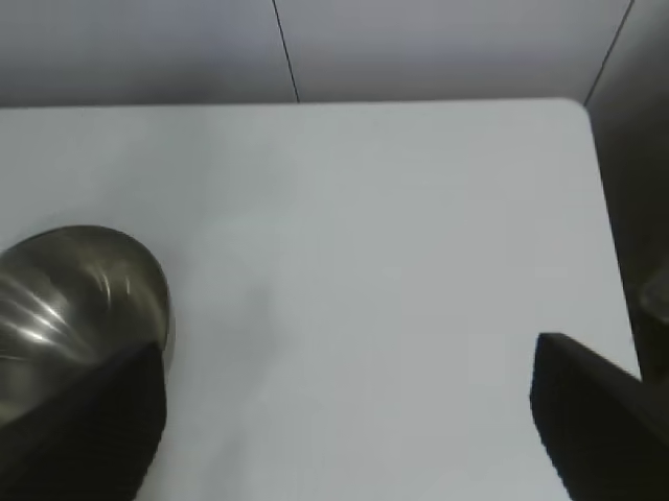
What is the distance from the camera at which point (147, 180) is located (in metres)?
0.59

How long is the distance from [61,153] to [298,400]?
1.298 feet

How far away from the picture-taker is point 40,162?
608 mm

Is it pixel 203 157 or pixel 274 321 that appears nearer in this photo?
pixel 274 321

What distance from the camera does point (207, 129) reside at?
0.62 metres

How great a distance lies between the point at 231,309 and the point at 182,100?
345mm

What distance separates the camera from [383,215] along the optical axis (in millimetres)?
553

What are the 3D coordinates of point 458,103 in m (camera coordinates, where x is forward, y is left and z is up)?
(0.624, -0.139, 0.157)

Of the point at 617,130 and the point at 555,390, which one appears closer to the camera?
the point at 555,390

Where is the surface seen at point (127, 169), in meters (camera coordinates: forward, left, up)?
(0.598, 0.234, 0.077)

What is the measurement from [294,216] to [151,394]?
44.8cm

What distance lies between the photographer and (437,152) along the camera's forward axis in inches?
23.25

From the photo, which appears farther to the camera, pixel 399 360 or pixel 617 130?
pixel 617 130

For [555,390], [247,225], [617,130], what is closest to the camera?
[555,390]

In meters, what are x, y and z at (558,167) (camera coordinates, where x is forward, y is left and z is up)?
(0.573, -0.234, 0.076)

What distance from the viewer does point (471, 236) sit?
53.7 centimetres

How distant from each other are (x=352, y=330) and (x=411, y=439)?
0.11m

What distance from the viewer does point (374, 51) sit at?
62.7 cm

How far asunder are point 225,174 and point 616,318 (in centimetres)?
41.3

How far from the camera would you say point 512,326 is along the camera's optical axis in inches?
19.18

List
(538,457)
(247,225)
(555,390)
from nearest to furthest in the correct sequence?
(555,390)
(538,457)
(247,225)

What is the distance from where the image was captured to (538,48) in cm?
60.8

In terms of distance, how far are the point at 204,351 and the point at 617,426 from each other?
17.25 inches
